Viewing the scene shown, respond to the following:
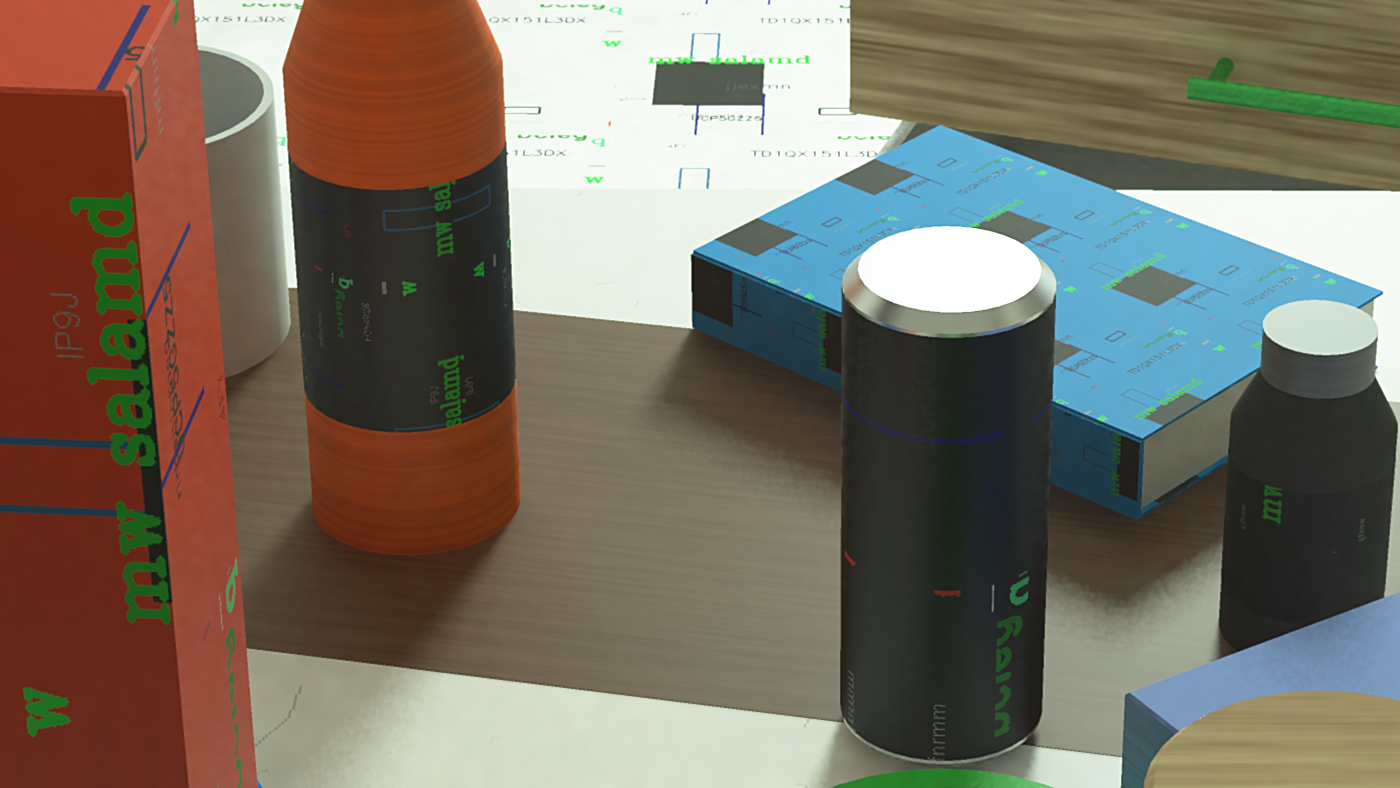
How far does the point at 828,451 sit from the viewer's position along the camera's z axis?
3.928 feet

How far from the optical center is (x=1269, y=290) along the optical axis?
122.4 centimetres

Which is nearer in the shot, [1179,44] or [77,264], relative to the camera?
[77,264]

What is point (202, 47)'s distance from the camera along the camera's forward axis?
126.1 centimetres

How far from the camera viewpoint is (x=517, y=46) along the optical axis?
3.372 m

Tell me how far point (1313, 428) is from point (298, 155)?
281 millimetres

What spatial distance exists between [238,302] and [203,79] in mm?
78

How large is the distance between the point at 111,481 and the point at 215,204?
1.529 ft

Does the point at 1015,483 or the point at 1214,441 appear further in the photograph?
the point at 1214,441

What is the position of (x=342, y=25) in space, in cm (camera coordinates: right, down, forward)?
(-9.5, -9.8, 108.1)

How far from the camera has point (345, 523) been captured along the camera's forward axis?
115.2 cm

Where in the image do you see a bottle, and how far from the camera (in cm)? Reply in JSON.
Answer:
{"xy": [1307, 477], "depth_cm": 106.4}

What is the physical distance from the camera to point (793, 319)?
4.038 feet

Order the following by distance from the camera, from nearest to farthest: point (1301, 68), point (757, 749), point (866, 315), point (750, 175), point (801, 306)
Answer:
point (866, 315)
point (757, 749)
point (801, 306)
point (1301, 68)
point (750, 175)

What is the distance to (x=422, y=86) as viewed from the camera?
3.552 ft

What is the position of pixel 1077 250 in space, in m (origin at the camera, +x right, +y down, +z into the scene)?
(0.116, -0.044, 1.249)

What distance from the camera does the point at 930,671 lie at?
3.399 feet

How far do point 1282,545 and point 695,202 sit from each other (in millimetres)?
324
